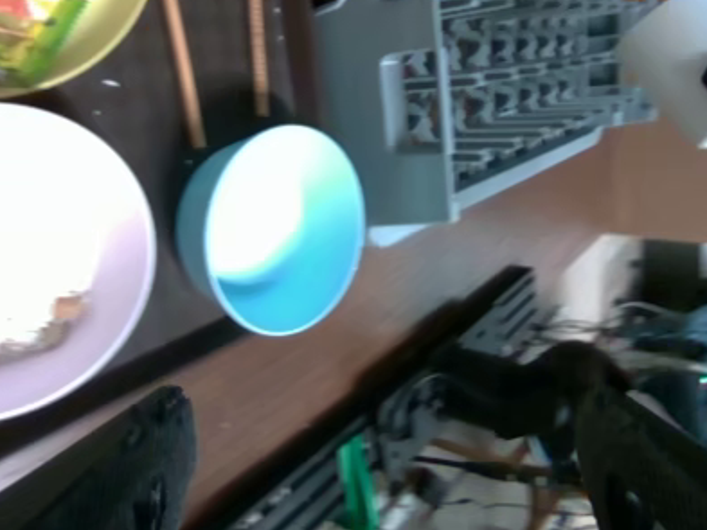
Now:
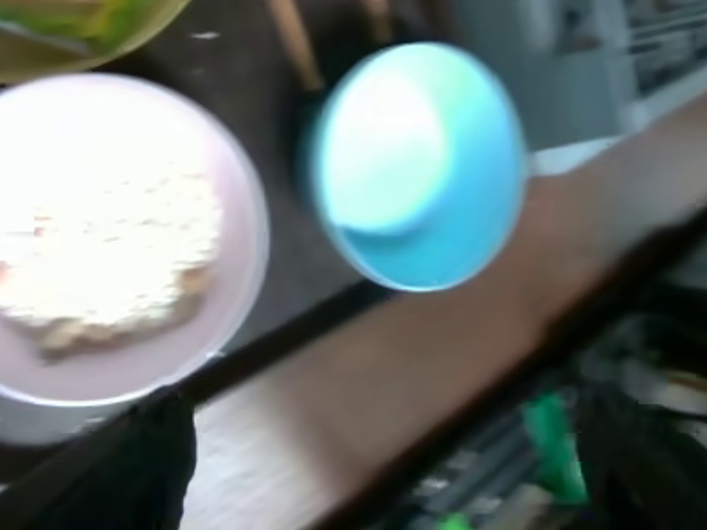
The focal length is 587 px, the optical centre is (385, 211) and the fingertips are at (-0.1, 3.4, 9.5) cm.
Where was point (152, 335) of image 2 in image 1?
[15, 358]
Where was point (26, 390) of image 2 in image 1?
out of view
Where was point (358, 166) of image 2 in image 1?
[230, 219]
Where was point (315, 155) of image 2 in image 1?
[199, 204]
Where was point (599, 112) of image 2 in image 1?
[431, 203]
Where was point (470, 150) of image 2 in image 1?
[325, 218]
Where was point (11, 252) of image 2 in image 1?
out of view
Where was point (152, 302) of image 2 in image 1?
[19, 326]
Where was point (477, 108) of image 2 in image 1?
[335, 185]
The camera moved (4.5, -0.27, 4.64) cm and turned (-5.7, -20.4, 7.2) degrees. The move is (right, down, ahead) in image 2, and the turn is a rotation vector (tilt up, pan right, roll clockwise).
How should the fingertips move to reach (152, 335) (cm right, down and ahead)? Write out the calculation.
In image 1: (15, 358)
Lens distortion: small
With the camera's turn undone = (15, 358) rotated by (5.7, 20.4, -7.2) degrees = (280, 308)
Disparity in x = 280 - 152 = 128 px
Pixels from centre = 280 - 385 = -105 px
Depth = (focal length × move right - pixels from centre × move ahead) / disparity = (587 × 4.5 - (-105) × 4.64) / 128 = (2641.5 - (-487.2)) / 128 = 3128.7 / 128 = 24.4 cm
Right of the camera = (x - centre x) × depth / focal length = (152 - 385) × 24.4 / 587 = -9.7 cm
Down from the camera = (y - centre y) × depth / focal length = (335 - 211) × 24.4 / 587 = 5.2 cm
From the fingertips = (right, down, depth) - fingertips = (-9.7, 5.2, 24.4) - (-0.1, 3.4, 9.5) = (-9.6, 1.8, 14.9) cm
Would the fingertips close on that exact spot? no
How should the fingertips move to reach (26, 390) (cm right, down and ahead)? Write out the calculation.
In image 1: out of view, so can't triangulate
Depth ≈ 20.1 cm
Right of the camera ≈ -12.5 cm
Down from the camera ≈ 6.2 cm
From the fingertips = (right, down, depth) - fingertips = (-12.5, 6.2, 20.1) - (-0.1, 3.4, 9.5) = (-12.4, 2.8, 10.6) cm
Would the fingertips close on that exact spot? no
